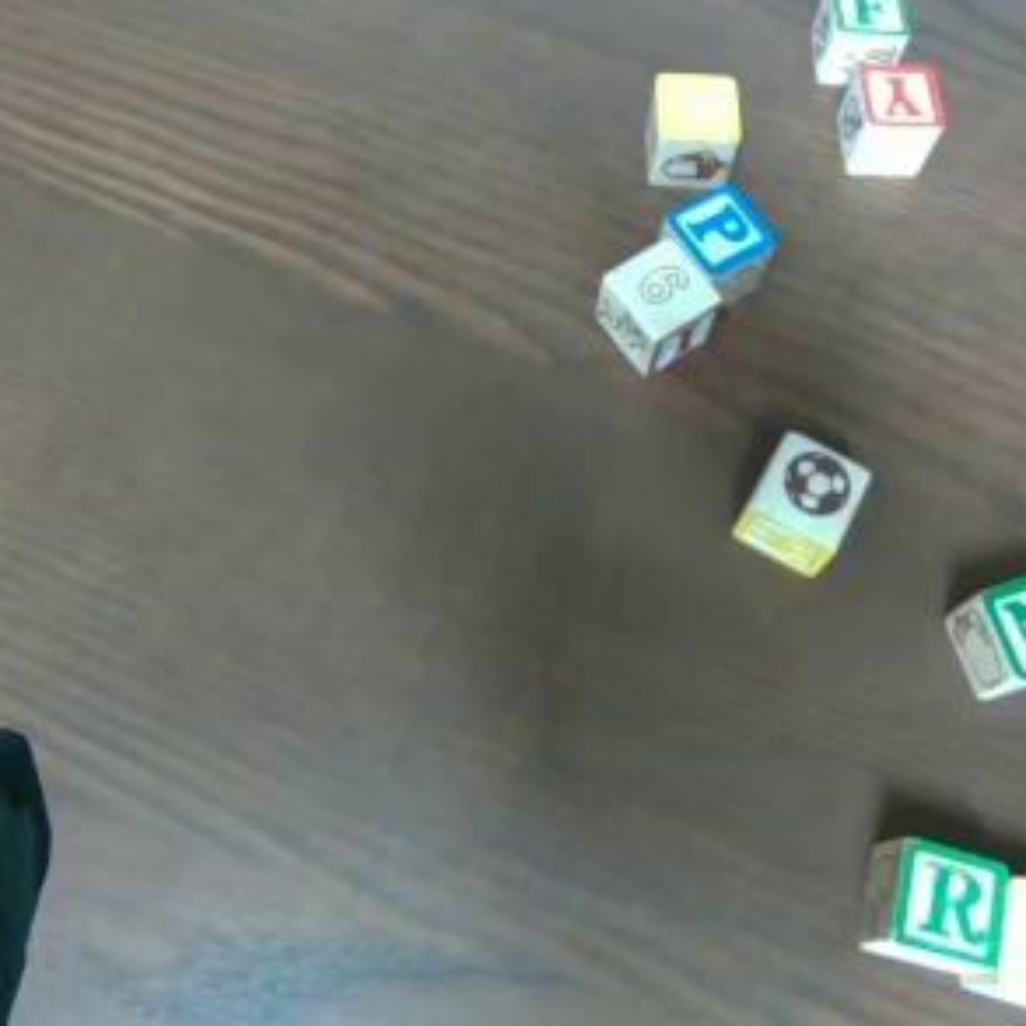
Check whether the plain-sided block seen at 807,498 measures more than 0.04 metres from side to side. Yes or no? No.
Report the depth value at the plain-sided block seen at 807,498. About 0.354 metres.
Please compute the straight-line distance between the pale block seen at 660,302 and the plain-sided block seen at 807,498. About 0.081 metres.
